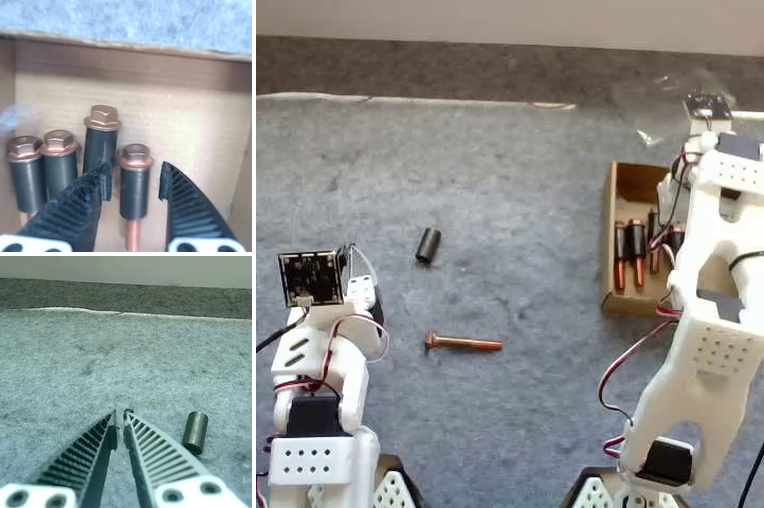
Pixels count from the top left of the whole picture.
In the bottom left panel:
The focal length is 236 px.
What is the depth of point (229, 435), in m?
0.213
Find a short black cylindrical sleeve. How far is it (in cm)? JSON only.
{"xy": [196, 433], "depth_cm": 20.0}
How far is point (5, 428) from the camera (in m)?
0.220
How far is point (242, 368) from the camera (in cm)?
27.3
